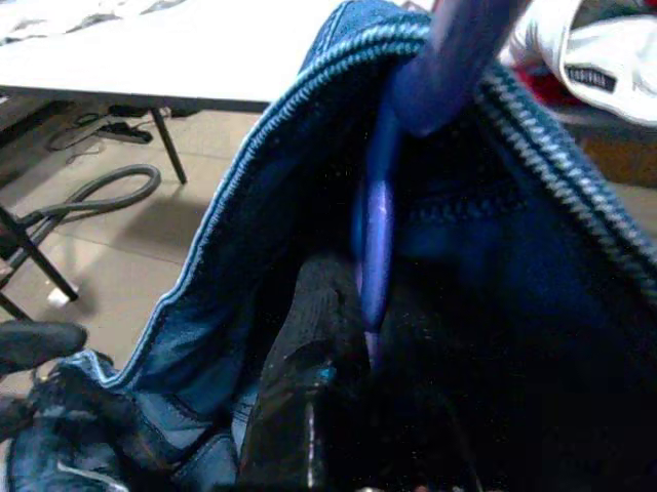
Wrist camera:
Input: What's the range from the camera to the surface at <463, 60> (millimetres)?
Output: 59
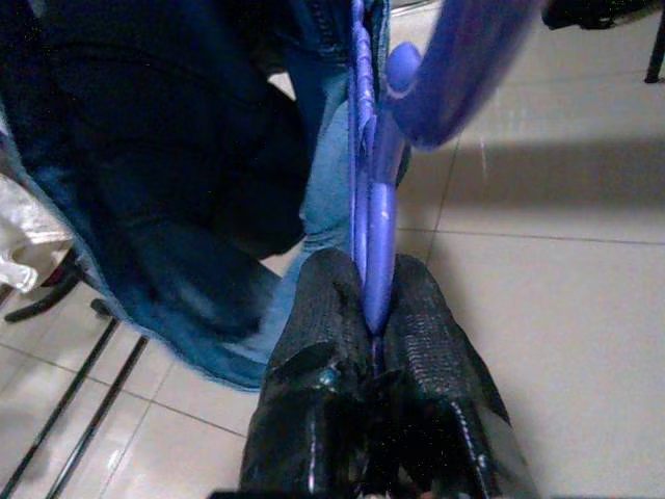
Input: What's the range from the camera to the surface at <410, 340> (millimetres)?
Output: 63
